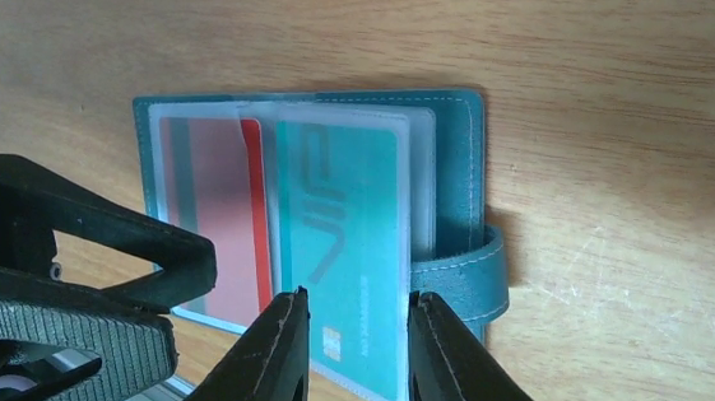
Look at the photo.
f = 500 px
If I drag the red card at (219, 209) straight toward the teal card at (339, 236), which way does it move in the image, left or right? Answer in JSON.
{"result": "right"}
Is pulling the teal card at (339, 236) to the right in the photo a way to move it away from the red card at (219, 209)? Answer in JSON.
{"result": "yes"}
